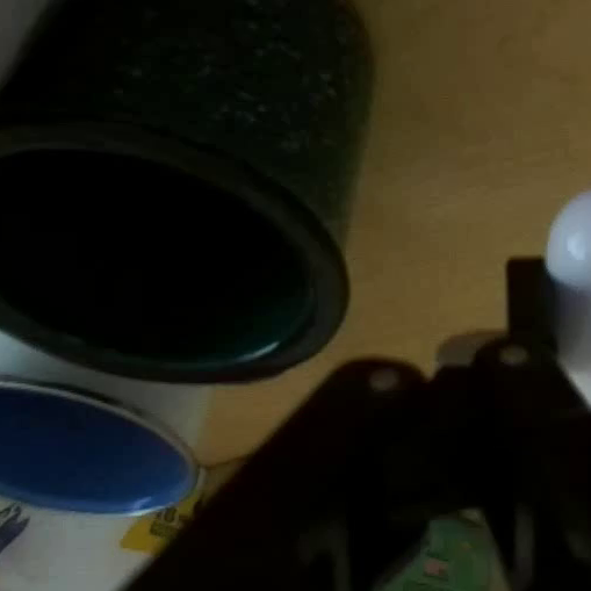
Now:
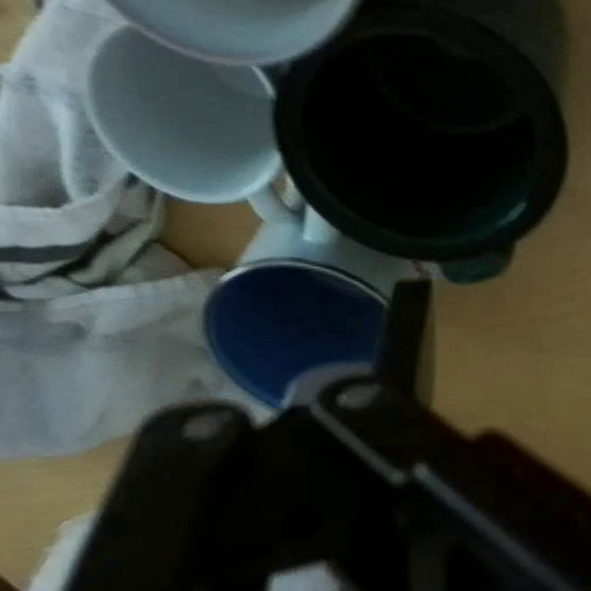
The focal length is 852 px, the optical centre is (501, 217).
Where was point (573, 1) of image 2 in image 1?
[363, 15]
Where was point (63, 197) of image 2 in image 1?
out of view
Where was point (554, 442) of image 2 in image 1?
hidden
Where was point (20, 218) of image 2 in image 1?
out of view
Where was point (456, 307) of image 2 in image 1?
hidden
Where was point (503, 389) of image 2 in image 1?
hidden
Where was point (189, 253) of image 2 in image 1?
out of view
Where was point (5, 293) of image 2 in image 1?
out of view
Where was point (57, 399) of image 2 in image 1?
out of view
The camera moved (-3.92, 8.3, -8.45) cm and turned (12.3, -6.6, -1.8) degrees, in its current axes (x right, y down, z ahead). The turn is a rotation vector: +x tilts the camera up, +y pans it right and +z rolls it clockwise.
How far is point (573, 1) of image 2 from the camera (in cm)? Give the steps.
Same point in image 1: (363, 15)
Lens distortion: small
Without the rotation = (363, 15) rotated by (-12.3, 6.6, 1.8) degrees = (468, 200)
Disparity in y = 200 - 1 = 199 px
Pixels from centre = 200 - 217 = -17 px
Depth = (focal length * move down - pixels from centre * move ahead) / disparity = (852 * 8.3 - (-17) * (-8.45)) / 199 = (7071.6 - 143.65) / 199 = 6927.95 / 199 = 34.8 cm
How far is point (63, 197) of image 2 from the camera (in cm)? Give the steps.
Same point in image 1: out of view, so can't triangulate
Depth ≈ 42.1 cm
